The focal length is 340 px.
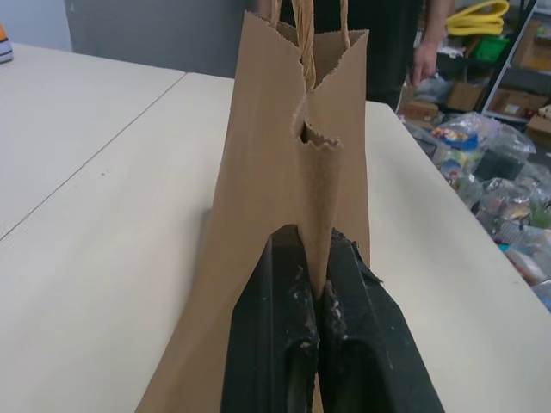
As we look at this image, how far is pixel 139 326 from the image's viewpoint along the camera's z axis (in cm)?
18.6

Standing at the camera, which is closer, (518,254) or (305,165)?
(305,165)

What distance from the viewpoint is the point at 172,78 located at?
0.569 meters

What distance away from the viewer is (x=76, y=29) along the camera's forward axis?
804 mm

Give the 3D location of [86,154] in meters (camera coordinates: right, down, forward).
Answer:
(-0.182, -0.051, 0.324)

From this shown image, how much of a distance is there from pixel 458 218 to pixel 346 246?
0.311 metres

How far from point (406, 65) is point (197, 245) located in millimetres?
851

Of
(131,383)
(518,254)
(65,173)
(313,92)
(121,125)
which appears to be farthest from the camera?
(518,254)

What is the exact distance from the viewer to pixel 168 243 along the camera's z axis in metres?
0.242

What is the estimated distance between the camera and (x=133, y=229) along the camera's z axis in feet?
0.816

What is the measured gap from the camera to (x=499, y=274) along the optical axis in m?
0.276

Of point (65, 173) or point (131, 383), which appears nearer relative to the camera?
point (131, 383)

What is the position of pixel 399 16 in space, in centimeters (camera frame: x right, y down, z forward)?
(30.0, -46.4, 81.5)

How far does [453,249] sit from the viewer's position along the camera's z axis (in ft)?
0.963

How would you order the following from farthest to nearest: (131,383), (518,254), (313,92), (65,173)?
(518,254) → (65,173) → (131,383) → (313,92)

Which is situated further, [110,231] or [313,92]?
[110,231]

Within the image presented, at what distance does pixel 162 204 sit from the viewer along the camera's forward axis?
27.9 centimetres

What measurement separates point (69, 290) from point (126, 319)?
41 mm

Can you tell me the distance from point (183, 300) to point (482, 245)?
0.861ft

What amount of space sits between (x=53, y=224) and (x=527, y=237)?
1323 mm

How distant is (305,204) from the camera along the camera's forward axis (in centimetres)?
6.6

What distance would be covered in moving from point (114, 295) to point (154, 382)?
6.3cm

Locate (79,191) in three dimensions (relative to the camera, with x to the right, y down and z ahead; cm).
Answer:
(-16.0, -1.3, 27.5)
